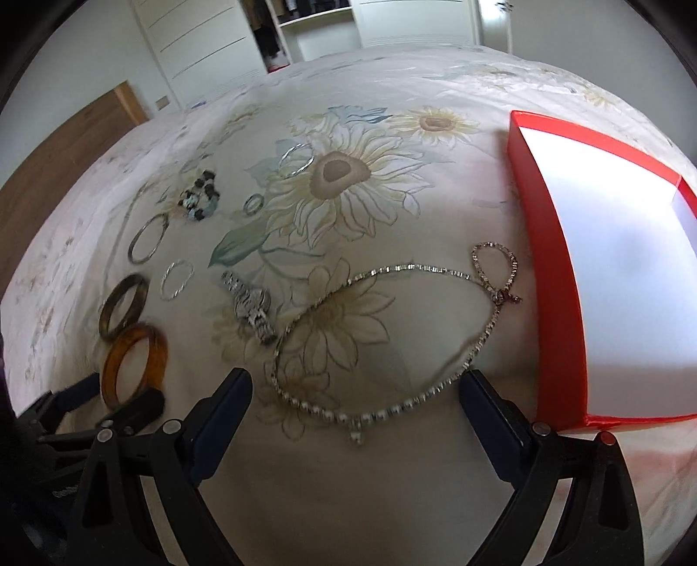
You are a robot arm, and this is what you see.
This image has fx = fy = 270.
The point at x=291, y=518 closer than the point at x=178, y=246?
Yes.
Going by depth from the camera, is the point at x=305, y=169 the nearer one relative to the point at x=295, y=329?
No.
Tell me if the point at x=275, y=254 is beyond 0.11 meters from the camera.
Yes.
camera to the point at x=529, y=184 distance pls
Roughly 0.117 meters.
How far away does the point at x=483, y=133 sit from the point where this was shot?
0.180 meters or so.
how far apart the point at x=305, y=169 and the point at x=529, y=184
They're about 0.167 meters apart.
